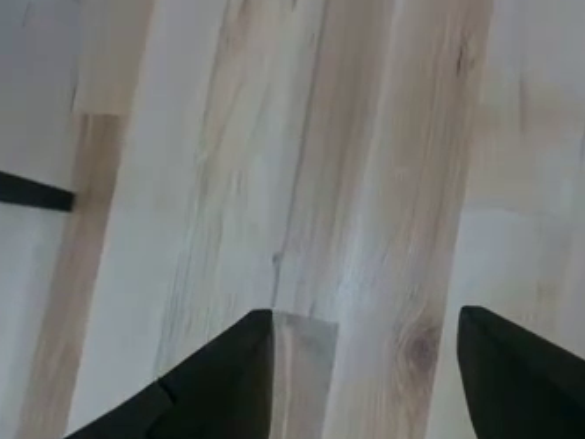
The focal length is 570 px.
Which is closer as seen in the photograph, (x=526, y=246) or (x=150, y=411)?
(x=150, y=411)

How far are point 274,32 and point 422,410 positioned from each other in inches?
7.40

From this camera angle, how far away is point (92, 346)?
0.949ft

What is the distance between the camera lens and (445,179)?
0.795 ft

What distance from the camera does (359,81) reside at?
0.263 meters

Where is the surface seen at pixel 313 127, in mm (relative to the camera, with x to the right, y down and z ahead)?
(10, -43, 267)

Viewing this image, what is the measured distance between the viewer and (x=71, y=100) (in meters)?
0.317

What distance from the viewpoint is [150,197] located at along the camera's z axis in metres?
0.291

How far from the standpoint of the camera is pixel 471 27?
249mm

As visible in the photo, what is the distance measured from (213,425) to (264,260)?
7.81 inches

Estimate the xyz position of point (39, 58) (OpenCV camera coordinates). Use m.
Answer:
(-0.143, -0.091, 0.330)

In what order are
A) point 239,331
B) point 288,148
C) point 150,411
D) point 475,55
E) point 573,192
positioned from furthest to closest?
point 288,148
point 475,55
point 573,192
point 239,331
point 150,411

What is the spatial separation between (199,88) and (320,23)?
2.69 inches

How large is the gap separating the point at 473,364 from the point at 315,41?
210 mm

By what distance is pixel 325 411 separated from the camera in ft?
0.801

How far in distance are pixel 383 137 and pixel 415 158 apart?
1.8 cm

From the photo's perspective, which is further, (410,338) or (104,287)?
(104,287)

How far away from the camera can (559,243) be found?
223 mm

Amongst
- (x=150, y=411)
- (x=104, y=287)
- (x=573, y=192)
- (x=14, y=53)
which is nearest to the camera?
(x=150, y=411)

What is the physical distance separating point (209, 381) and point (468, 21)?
0.736 feet

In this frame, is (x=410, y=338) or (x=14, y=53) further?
(x=14, y=53)

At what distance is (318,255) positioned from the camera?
256 mm

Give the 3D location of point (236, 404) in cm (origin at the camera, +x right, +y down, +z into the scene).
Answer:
(-0.7, 2.5, 7.5)
